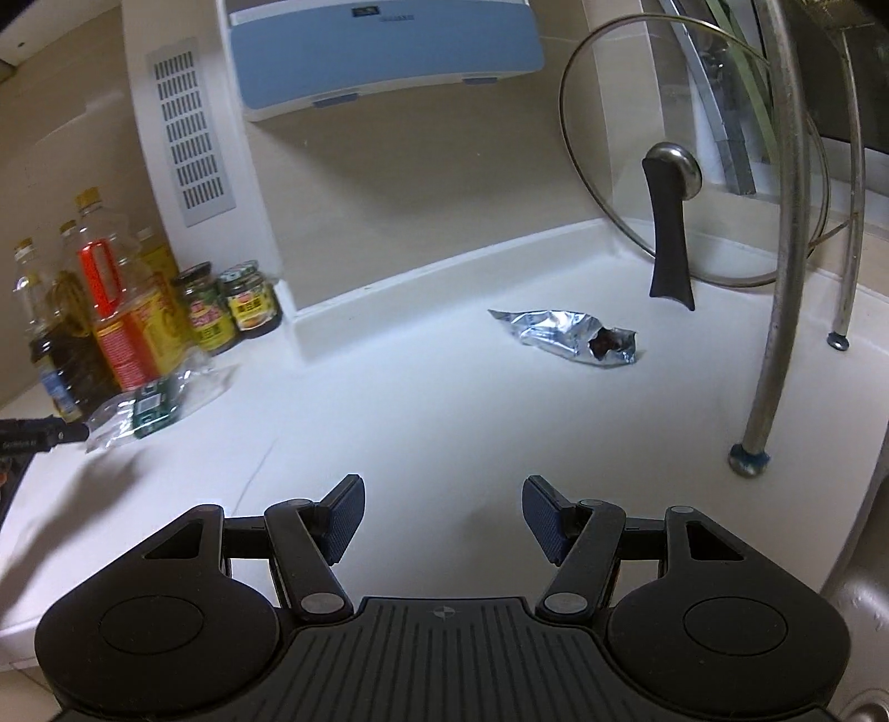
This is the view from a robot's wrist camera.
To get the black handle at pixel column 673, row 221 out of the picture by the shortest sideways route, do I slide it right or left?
right
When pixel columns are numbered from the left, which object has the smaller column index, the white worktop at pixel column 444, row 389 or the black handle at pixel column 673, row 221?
the white worktop
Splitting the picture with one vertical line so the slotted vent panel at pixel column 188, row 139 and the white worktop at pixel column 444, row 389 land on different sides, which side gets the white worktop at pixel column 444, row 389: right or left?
right
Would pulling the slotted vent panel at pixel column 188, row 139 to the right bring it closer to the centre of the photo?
yes
